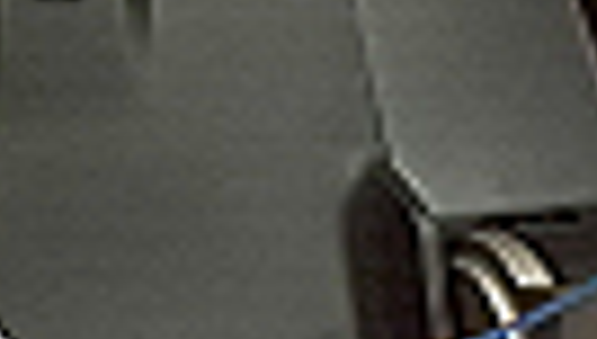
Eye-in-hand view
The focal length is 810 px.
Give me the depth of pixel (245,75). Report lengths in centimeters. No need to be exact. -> From the lens, pixel (245,75) is about 46 cm away.
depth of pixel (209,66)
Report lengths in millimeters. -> Pixel (209,66) is at a depth of 452 mm.
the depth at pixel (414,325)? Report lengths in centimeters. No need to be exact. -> The distance between the lens and pixel (414,325) is 43 cm.
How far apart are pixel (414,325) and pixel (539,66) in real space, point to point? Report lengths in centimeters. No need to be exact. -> Straight-line distance, pixel (414,325) to pixel (539,66): 22 cm.
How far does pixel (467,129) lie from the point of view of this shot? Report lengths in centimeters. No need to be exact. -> Pixel (467,129) appears at a camera distance of 52 cm.
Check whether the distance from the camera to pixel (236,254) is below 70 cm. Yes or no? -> Yes
